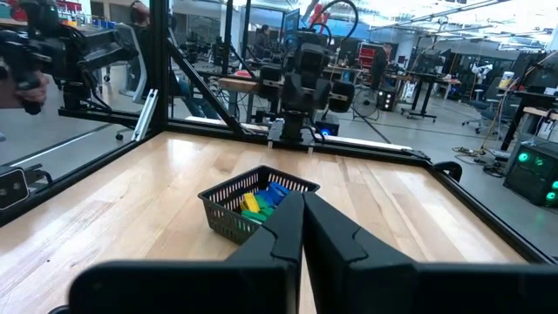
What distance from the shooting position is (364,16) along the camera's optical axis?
169.88 inches

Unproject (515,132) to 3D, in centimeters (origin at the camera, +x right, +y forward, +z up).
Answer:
(285.2, 335.4, 29.2)

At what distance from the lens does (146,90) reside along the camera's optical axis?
752 millimetres

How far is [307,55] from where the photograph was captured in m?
0.561

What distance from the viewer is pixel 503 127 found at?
3.643 meters

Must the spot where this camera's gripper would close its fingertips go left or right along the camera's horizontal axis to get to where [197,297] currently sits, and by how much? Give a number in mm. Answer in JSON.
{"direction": "left", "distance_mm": 20}

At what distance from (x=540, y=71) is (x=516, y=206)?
1725mm

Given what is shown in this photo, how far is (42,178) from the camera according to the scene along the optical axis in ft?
1.372

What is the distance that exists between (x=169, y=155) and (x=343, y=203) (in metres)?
0.378

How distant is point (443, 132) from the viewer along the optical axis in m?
4.145

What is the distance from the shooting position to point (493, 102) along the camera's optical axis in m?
4.006

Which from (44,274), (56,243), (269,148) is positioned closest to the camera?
(44,274)

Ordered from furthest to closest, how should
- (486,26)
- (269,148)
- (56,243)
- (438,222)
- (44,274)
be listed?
(486,26) > (269,148) > (438,222) > (56,243) > (44,274)

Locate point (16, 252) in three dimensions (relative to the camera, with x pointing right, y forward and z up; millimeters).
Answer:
(-286, 307, -105)

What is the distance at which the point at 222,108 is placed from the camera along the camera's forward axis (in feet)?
2.436

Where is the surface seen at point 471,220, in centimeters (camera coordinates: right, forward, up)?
(35.5, 51.4, -11.7)

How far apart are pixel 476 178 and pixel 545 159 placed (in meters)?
0.584

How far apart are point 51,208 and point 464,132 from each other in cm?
502.0

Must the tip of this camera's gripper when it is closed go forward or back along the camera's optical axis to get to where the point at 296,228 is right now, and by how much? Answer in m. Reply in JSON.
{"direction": "back", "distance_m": 0.035}

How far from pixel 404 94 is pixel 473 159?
171.1 centimetres

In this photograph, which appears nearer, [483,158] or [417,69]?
[483,158]

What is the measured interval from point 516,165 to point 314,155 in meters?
3.057

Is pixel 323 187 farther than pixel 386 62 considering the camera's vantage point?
No

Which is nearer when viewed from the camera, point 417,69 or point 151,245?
point 151,245

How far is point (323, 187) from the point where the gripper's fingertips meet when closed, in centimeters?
46.1

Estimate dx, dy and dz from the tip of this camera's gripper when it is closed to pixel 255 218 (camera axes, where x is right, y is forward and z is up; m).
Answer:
(-0.040, 0.269, -0.064)

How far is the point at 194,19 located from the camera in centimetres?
343.4
